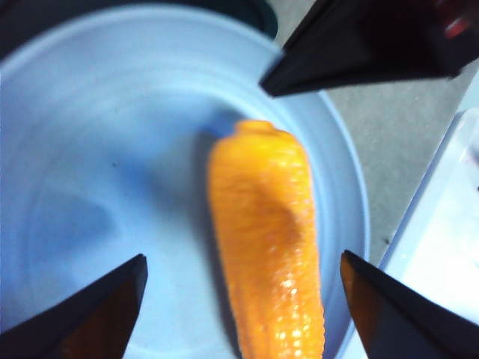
- In this image, how far are the gripper's fingertips from the plate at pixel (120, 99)?
- Roughly 0.109 m
